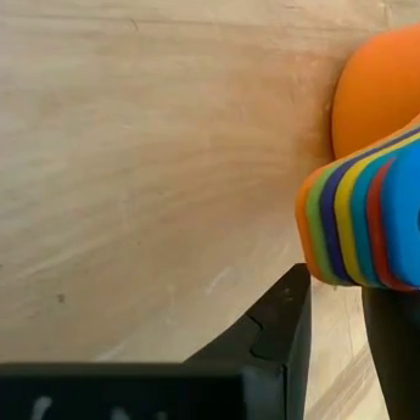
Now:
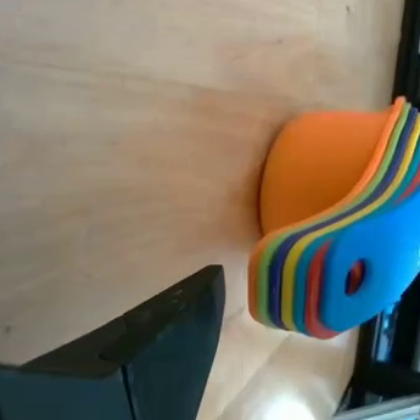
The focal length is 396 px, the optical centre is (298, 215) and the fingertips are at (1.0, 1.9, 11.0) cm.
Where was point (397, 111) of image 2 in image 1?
out of view
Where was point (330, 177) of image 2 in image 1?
[409, 100]
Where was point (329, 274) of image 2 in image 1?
[391, 211]
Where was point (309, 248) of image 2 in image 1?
[362, 179]
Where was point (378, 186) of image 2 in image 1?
out of view
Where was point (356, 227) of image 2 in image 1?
out of view
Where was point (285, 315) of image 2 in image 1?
[350, 268]
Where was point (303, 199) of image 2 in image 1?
[375, 129]
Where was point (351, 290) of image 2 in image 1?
out of view
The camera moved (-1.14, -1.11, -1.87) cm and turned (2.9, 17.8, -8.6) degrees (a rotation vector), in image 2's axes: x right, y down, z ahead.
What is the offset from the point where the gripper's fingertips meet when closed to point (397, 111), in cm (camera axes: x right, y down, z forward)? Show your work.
Same point in image 1: out of view, so can't triangulate
Depth by eye: about 14.6 cm
Right of the camera = (x - centre x) * depth / focal length = (397 - 298) * 14.6 / 396 = 3.6 cm
Down from the camera = (y - centre y) * depth / focal length = (111 - 215) * 14.6 / 396 = -3.8 cm
Offset = (right, down, depth) - fingertips = (3.6, -3.8, 14.6) - (1.0, 1.9, 11.0) = (2.6, -5.7, 3.6) cm
Between the fingers? no
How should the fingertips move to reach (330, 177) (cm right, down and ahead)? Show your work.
Same point in image 1: (409, 100)
Lens distortion: small
With the camera's turn undone = (409, 100) rotated by (-2.9, -17.8, 8.6) degrees = (297, 134)
Parallax in y = 134 - 177 = -43 px
Pixels from centre = 134 - 215 = -81 px
Depth = (focal length * move down - pixels from centre * move ahead) / parallax = (396 * (-1.11) - (-81) * (-1.87)) / (-43) = (-439.56 - 151.47) / (-43) = -591.03 / (-43) = 13.7 cm
Right of the camera = (x - centre x) * depth / focal length = (330 - 298) * 13.7 / 396 = 1.1 cm
Down from the camera = (y - centre y) * depth / focal length = (177 - 215) * 13.7 / 396 = -1.3 cm
Offset = (right, down, depth) - fingertips = (1.1, -1.3, 13.7) - (1.0, 1.9, 11.0) = (0.1, -3.2, 2.7) cm
Between the fingers? no
